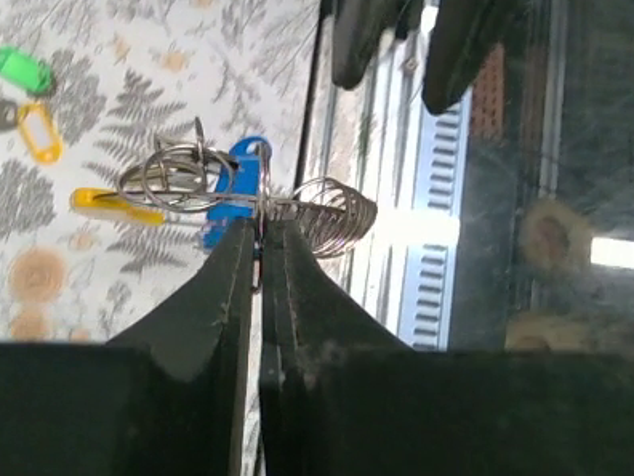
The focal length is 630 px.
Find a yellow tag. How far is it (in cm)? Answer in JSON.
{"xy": [37, 130], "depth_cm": 47.6}
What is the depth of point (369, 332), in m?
0.080
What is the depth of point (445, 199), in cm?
49.8
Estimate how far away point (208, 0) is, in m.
0.508
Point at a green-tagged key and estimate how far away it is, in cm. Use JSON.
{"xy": [16, 66], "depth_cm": 47.9}
